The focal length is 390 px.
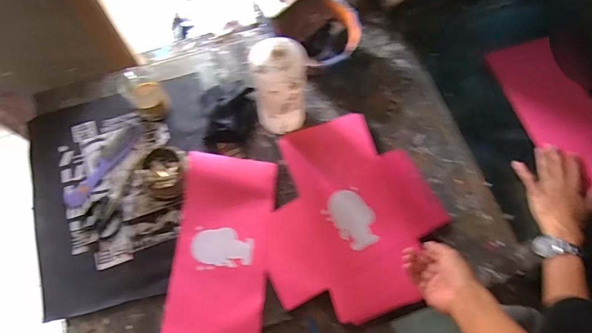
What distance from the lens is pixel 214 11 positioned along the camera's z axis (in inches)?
45.40

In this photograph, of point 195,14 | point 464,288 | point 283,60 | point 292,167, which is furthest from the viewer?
point 195,14

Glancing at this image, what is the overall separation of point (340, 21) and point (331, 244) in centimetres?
46.0

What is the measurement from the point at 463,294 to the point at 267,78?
0.411 metres

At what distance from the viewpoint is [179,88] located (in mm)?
808

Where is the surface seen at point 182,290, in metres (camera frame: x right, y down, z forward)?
(-0.199, 0.218, 0.683)

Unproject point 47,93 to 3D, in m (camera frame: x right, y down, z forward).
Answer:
(-0.513, -0.151, 0.801)

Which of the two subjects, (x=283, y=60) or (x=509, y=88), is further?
(x=509, y=88)

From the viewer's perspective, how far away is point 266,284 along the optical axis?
689mm

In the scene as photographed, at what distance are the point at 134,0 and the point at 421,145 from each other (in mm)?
994

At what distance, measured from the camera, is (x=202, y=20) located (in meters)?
1.171

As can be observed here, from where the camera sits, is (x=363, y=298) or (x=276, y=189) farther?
(x=276, y=189)

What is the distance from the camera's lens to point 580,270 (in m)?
0.624

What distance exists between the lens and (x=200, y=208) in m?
0.725

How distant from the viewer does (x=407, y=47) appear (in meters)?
0.847

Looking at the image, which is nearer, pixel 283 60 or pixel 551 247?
pixel 283 60

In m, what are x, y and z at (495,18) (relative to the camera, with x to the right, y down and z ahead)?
(0.500, -0.371, 0.971)

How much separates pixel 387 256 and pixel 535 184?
12.96 inches

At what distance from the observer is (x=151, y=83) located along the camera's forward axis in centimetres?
73.9

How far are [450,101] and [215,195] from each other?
24.27 inches

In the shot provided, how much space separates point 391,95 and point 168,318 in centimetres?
62.0

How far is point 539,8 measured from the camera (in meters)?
0.895

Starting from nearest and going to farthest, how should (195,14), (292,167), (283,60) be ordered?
1. (283,60)
2. (292,167)
3. (195,14)
